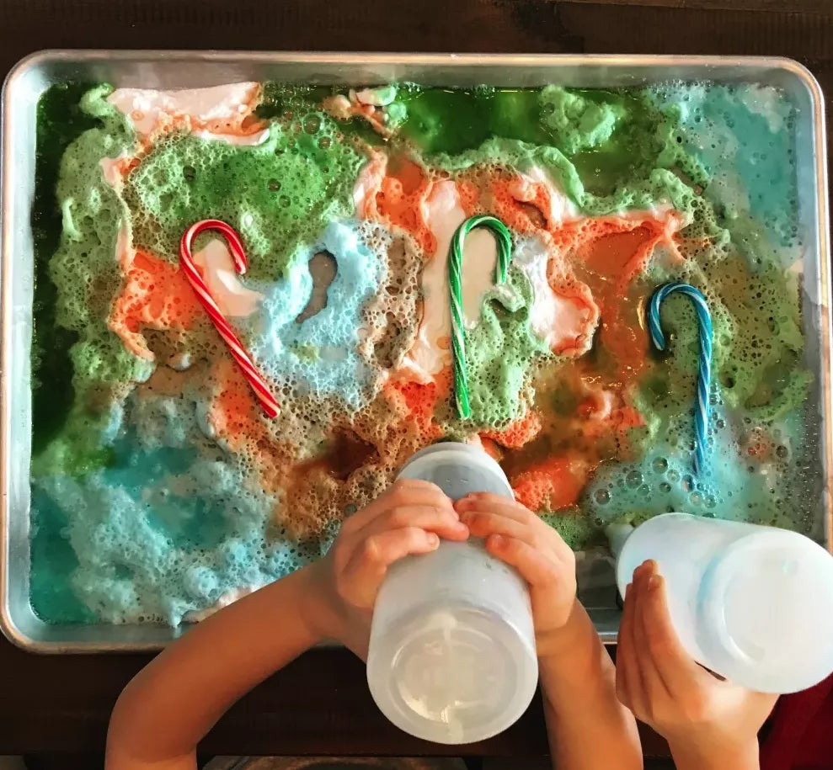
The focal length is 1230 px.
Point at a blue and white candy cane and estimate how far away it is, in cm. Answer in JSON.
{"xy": [702, 362], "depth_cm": 71.1}
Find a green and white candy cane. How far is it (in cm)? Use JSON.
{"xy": [458, 294], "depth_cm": 70.4}
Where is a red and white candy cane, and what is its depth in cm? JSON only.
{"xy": [216, 312], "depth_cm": 69.8}
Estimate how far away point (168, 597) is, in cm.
69.5
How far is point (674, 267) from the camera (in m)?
0.719
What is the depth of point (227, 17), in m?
0.722
